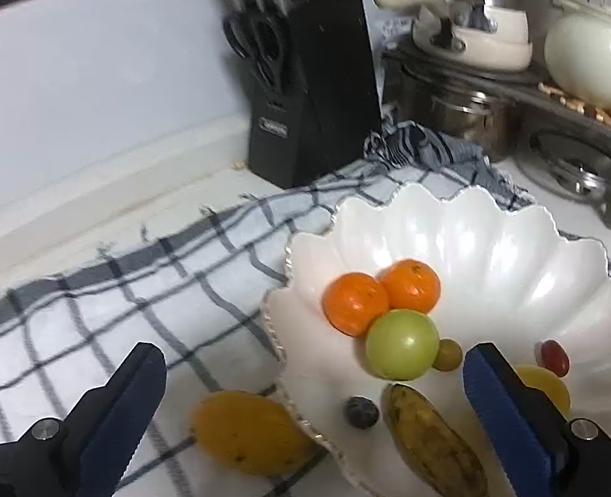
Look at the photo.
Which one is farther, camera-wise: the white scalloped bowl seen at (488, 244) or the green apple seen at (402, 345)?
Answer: white scalloped bowl
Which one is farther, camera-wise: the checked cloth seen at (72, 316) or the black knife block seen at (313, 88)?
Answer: black knife block
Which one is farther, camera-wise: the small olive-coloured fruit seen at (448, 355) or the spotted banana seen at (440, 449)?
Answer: small olive-coloured fruit
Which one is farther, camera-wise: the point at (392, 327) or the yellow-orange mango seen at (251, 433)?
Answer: point at (392, 327)
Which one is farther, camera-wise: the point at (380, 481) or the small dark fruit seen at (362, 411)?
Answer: small dark fruit seen at (362, 411)
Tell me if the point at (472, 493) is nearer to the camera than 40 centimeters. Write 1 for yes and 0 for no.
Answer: 1
